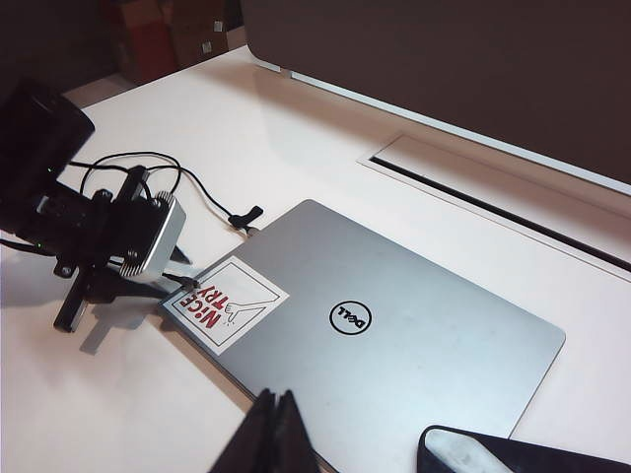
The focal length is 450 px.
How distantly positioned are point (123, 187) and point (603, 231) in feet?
1.773

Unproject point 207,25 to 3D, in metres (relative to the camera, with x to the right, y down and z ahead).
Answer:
(-0.682, -1.261, 2.704)

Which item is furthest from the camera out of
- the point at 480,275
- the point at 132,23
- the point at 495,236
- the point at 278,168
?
the point at 132,23

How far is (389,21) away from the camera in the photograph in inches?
25.92

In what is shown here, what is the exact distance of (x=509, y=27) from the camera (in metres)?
0.550

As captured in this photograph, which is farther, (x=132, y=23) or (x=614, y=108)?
(x=132, y=23)

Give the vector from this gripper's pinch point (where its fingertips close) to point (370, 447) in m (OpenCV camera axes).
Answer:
(0.046, 0.124, 0.245)

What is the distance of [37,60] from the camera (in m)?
2.647

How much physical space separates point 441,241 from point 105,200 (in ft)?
1.189

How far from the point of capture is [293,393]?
375 millimetres

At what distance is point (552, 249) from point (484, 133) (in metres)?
0.224

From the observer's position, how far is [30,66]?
263.6 cm

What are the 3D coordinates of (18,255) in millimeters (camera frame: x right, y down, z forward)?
(-362, 25, 538)

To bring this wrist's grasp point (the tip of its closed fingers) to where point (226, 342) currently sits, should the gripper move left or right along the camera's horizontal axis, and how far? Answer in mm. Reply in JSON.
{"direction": "left", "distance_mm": 79}

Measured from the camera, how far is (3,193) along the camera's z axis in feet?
1.123

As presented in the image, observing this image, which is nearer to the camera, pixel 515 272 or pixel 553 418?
pixel 553 418

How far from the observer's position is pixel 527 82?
0.574 metres

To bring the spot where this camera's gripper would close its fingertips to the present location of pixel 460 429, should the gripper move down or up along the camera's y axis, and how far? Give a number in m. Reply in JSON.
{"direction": "down", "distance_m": 0.111}

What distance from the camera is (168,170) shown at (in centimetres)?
66.6

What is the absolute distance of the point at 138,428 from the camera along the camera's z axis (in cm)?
37.6

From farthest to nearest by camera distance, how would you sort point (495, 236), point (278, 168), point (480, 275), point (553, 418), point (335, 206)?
point (278, 168), point (335, 206), point (495, 236), point (480, 275), point (553, 418)

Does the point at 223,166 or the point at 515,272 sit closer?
the point at 515,272

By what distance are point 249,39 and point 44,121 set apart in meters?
0.651

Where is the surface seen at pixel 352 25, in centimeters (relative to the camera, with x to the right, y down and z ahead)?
(4.9, -33.0, 70.7)

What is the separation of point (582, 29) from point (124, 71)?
2.863 meters

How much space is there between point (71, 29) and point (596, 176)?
118.31 inches

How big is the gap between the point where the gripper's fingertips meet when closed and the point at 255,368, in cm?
31.2
